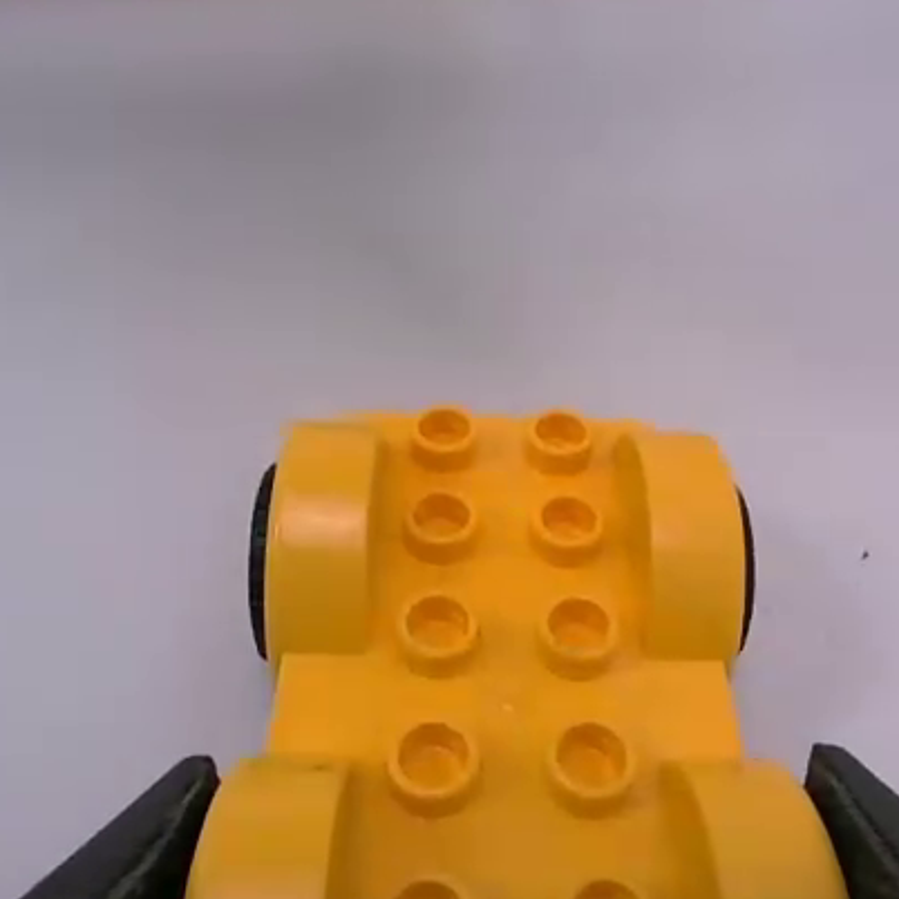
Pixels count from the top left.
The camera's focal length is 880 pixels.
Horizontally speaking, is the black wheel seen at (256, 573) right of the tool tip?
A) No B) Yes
A)
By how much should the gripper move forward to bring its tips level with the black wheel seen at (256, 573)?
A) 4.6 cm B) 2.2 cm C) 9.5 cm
B)
